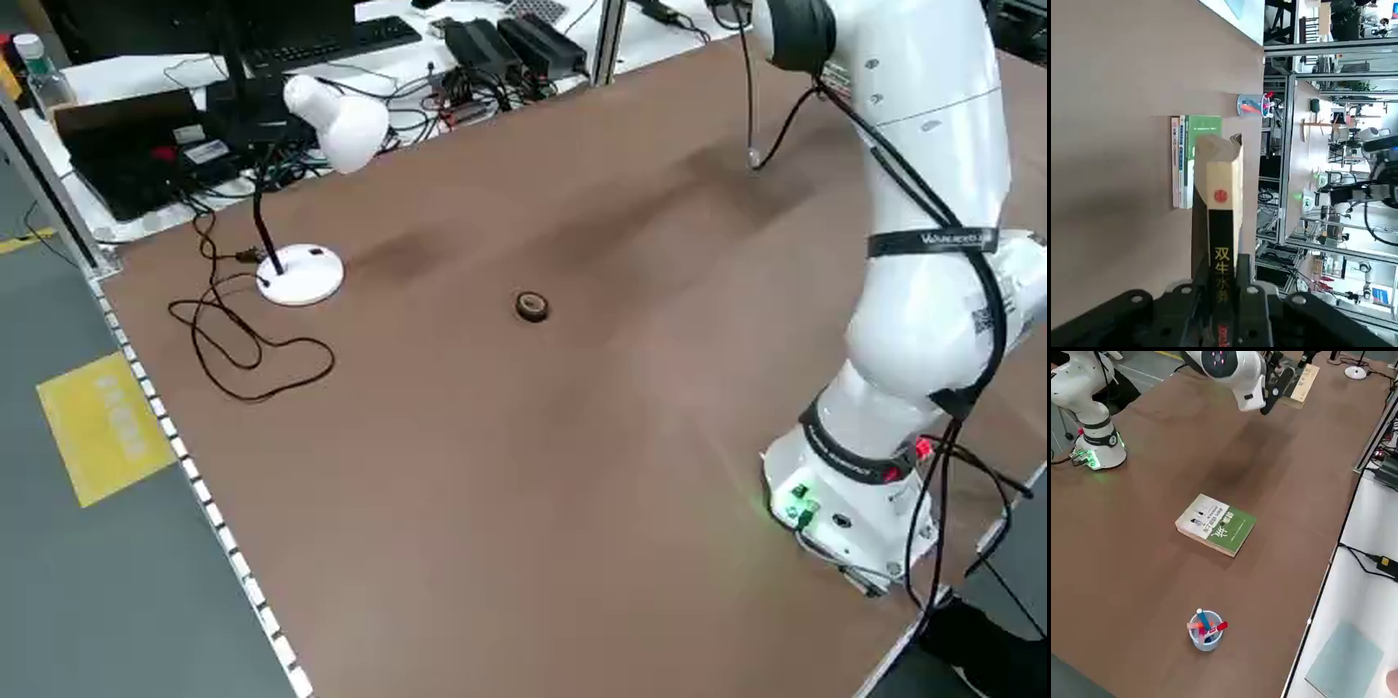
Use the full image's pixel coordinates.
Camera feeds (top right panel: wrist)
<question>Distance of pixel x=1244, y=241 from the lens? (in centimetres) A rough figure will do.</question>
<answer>126 centimetres</answer>
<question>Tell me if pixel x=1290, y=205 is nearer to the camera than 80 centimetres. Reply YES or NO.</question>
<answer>NO</answer>
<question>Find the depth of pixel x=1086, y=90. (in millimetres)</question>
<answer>487 millimetres</answer>
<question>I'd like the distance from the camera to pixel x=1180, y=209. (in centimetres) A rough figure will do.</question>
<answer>78 centimetres</answer>
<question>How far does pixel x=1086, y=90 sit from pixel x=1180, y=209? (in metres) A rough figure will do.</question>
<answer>0.39 metres</answer>
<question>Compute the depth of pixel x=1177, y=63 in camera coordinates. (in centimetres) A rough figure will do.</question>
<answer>70 centimetres</answer>
